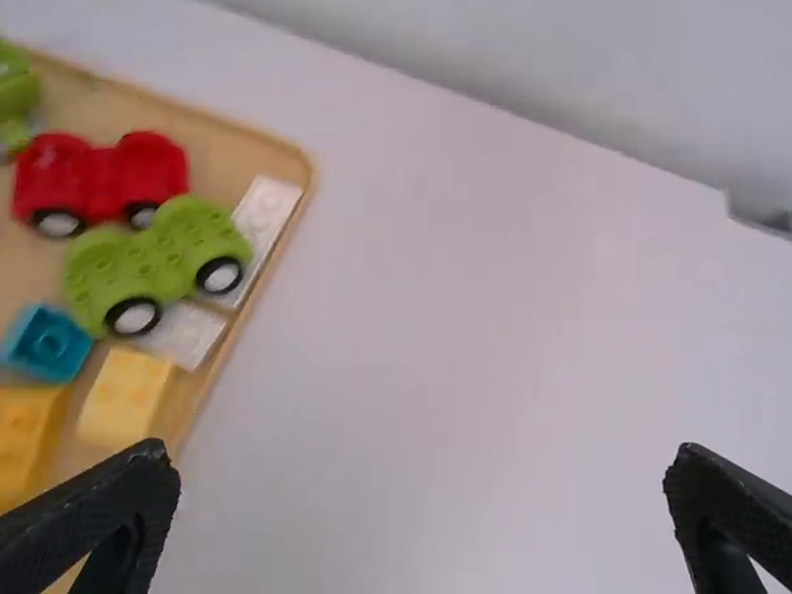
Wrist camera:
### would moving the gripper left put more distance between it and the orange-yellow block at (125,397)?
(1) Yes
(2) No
2

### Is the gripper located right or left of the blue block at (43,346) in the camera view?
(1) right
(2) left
1

